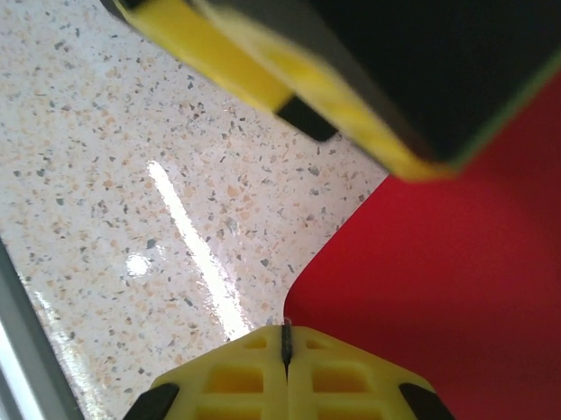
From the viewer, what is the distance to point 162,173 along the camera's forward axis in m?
0.146

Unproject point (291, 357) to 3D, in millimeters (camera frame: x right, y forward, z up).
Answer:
(2, 72, -30)

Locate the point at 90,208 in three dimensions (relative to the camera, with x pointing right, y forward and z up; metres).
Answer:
(-0.082, 0.152, 0.001)

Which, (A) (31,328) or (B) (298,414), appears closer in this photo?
(B) (298,414)

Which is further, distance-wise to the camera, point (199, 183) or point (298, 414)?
point (199, 183)

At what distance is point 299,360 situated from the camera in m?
0.071

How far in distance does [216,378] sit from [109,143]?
0.120 meters

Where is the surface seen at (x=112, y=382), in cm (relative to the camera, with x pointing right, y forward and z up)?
(-7.0, 14.6, -7.2)

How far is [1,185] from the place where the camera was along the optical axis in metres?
0.162

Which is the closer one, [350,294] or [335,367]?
[335,367]

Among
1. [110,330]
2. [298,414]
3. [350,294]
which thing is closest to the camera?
[298,414]

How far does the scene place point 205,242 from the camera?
141 millimetres

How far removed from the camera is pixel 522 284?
0.367 feet

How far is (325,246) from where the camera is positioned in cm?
13.1

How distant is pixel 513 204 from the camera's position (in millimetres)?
113

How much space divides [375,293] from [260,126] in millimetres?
77

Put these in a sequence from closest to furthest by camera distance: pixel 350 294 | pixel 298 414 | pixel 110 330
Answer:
pixel 298 414 < pixel 350 294 < pixel 110 330

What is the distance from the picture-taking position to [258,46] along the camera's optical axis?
0.153 feet

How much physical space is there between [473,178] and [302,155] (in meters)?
0.060

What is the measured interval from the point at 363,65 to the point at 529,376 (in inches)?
4.98

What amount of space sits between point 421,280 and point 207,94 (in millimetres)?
109

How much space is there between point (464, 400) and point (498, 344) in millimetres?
22

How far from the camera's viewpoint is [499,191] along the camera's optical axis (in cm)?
11.3
